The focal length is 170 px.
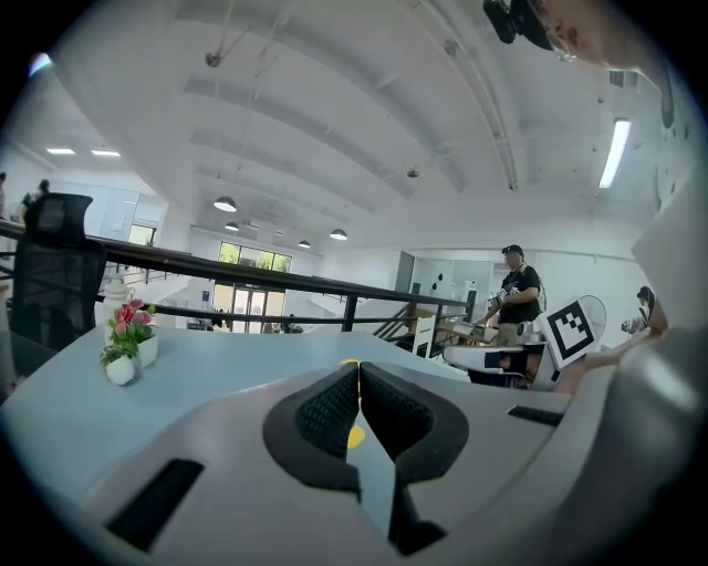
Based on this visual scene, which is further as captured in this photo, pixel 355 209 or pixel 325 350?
pixel 355 209

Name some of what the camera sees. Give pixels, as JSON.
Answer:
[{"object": "yellow fan", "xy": [354, 439]}]

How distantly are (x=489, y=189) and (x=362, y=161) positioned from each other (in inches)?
112.05

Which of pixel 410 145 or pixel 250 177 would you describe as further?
pixel 250 177

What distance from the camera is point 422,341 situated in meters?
1.318

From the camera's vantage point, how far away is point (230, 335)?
1.738ft

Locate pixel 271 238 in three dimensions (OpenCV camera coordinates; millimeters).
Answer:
(-3012, -1580, 5595)

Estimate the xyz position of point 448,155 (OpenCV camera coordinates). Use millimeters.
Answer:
(1653, -2241, 2312)

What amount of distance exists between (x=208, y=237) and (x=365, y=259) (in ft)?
17.999

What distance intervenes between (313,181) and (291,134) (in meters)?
1.471

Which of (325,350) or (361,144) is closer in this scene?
(325,350)

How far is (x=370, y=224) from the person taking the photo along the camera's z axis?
5.534 meters

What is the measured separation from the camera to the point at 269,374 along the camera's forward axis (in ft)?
1.262

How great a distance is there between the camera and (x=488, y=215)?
3113 millimetres

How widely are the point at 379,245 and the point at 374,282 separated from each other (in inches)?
45.94

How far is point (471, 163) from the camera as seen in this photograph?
233.4cm

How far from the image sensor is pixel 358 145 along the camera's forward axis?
9.116 ft

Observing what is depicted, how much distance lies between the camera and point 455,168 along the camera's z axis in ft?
8.719
